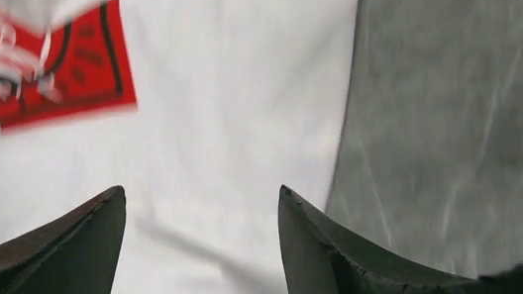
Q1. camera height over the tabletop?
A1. Around 11.2 inches.

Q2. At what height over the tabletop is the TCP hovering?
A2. Around 5.8 inches.

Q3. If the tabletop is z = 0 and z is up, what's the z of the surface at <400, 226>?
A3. Around 0.0 inches.

